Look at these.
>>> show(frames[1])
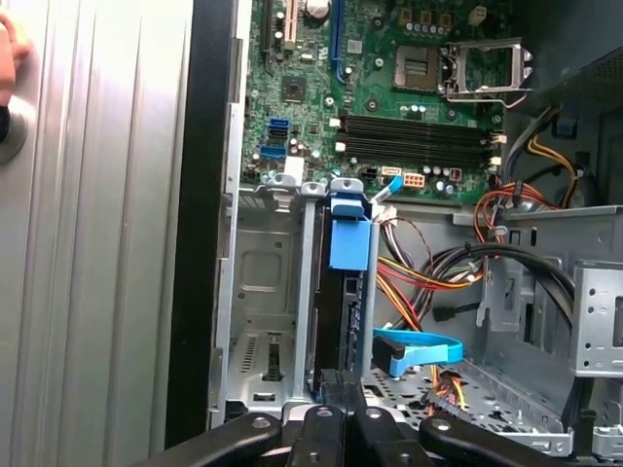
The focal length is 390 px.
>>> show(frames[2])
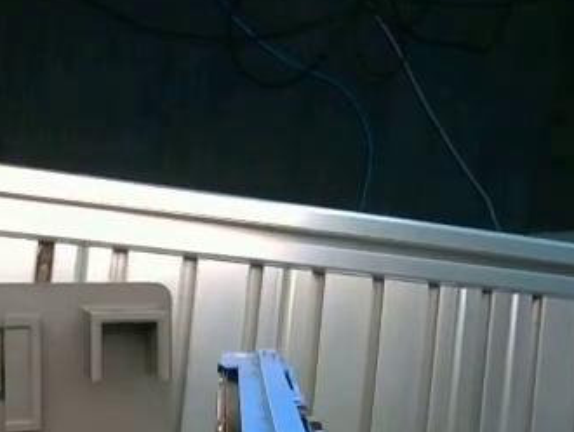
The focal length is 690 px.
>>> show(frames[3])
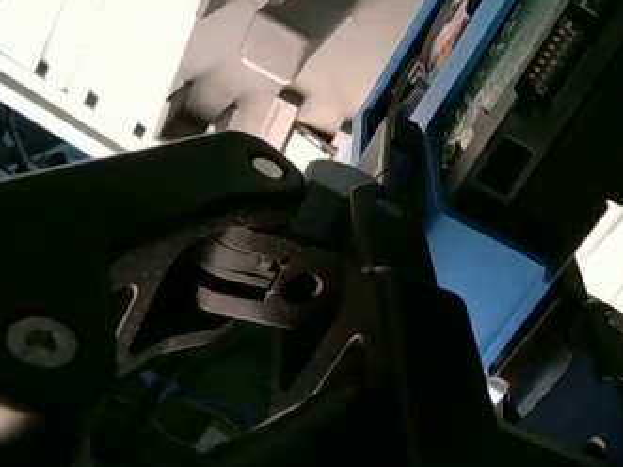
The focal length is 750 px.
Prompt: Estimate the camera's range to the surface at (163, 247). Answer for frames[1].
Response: 0.351 meters

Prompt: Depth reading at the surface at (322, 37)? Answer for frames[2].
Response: 1.364 meters

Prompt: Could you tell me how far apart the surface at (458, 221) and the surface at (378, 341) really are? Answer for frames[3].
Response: 0.046 meters

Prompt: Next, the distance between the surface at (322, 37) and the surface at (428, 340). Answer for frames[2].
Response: 1.015 meters

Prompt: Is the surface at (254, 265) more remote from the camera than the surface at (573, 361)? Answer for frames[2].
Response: No

